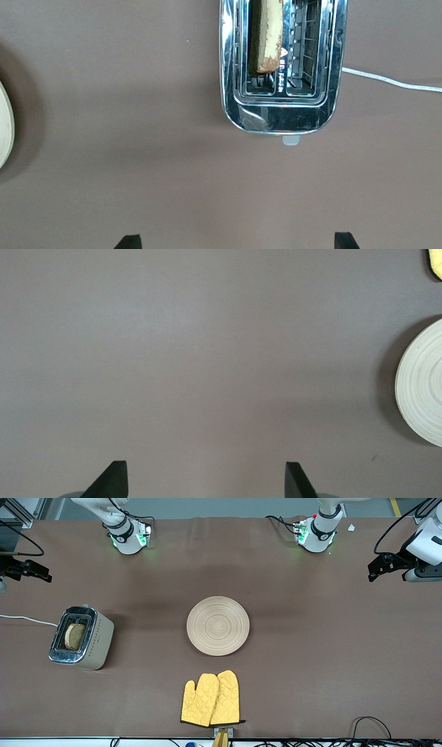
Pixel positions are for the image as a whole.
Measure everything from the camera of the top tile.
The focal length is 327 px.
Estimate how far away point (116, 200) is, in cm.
63.4
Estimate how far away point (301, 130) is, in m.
0.427
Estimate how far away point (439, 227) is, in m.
0.680
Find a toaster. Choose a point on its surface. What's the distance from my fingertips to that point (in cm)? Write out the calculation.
Where the fingertips would meet: at (238, 239), depth ≈ 16.4 cm
Toaster: at (284, 111), depth ≈ 41.8 cm
Forward = object depth - fingertip depth = 41.8 - 16.4 = 25.4 cm
Right of the fingertips ≈ 4.1 cm
Down from the fingertips ≈ -7.2 cm
Straight-line distance = √(forward² + right² + down²) = √(25.4² + 4.1² + (-7.2)²) = 26.7 cm
